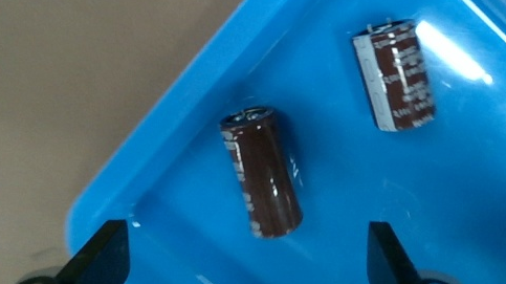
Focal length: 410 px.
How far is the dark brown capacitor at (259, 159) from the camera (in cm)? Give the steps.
Real size ~ 6.4 cm
Opposite edges: (244, 111), (282, 234)
Size in pixels = sqrt((282 - 244)**2 + (234 - 111)**2) = 129 px
Distance from the camera = focal length * real size / size in pixels = 410 * 6.4 / 129 = 20.3 cm
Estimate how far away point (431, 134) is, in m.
0.214
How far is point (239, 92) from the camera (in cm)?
21.4
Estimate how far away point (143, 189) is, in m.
0.220
